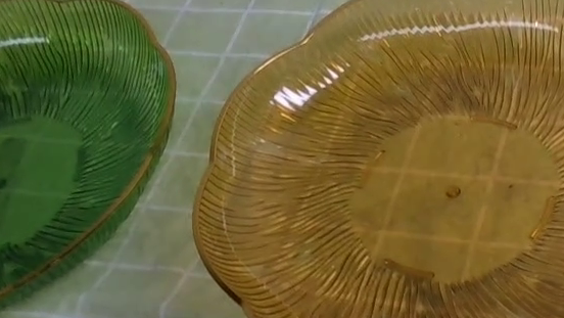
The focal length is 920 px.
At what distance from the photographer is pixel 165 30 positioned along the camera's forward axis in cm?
63.8

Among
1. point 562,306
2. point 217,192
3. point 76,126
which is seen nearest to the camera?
point 562,306

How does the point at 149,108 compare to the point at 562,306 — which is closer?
the point at 562,306

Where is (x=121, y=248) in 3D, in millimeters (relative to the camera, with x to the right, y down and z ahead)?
(-87, 50, 519)

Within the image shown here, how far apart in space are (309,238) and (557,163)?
13.5 centimetres

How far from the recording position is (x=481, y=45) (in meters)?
0.509

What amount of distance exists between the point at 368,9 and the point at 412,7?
2.5 centimetres

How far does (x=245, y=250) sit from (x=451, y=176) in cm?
11.4

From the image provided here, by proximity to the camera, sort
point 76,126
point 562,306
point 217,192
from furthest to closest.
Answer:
point 76,126 > point 217,192 > point 562,306

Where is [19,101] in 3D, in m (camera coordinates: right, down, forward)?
(-0.167, -0.036, 0.626)

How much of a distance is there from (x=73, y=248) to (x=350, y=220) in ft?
0.471

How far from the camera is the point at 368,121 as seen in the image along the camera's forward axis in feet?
1.699

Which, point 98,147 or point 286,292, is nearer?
point 286,292

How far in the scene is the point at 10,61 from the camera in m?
0.629

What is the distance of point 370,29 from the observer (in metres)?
0.520

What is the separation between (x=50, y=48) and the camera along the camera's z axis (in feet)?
2.029

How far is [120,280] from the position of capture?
505 millimetres

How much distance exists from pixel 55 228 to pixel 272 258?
0.146 meters

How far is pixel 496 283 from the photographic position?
0.432m

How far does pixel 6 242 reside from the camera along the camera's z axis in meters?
0.552

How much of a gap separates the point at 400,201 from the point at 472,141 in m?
0.053

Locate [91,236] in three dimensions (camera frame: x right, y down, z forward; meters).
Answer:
(-0.099, 0.041, 0.499)

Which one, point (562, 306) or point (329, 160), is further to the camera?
point (329, 160)
